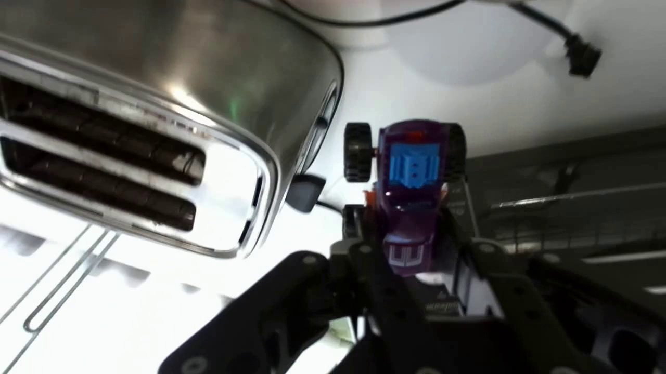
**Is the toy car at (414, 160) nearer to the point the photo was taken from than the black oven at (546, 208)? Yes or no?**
Yes.

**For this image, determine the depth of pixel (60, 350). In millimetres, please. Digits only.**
584

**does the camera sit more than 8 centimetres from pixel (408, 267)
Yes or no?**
Yes.

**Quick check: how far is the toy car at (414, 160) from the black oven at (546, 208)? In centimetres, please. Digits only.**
29.6

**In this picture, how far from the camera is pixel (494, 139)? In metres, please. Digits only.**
0.415

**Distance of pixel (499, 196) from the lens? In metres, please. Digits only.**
0.376

